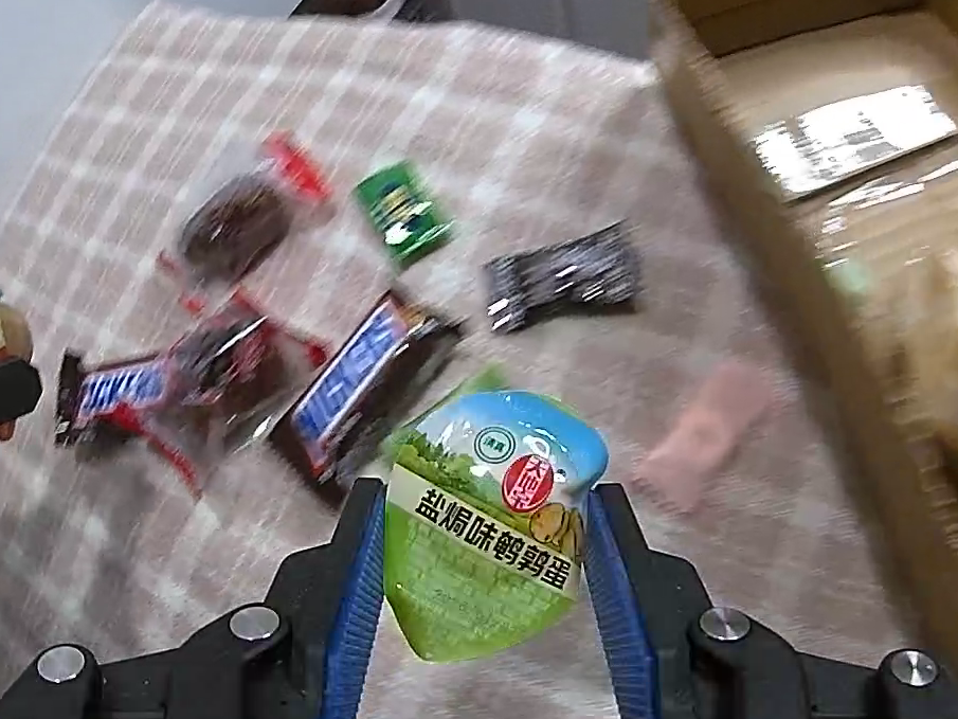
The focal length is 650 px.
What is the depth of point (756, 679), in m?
0.063
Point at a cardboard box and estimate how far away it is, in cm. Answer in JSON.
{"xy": [700, 16], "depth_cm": 22.4}
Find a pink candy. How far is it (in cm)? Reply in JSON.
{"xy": [705, 434], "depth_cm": 19.2}
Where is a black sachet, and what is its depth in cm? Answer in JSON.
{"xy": [562, 281], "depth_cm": 21.5}
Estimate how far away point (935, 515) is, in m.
0.123
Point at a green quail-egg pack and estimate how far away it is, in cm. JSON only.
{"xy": [493, 524], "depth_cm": 10.7}
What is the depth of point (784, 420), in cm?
19.2
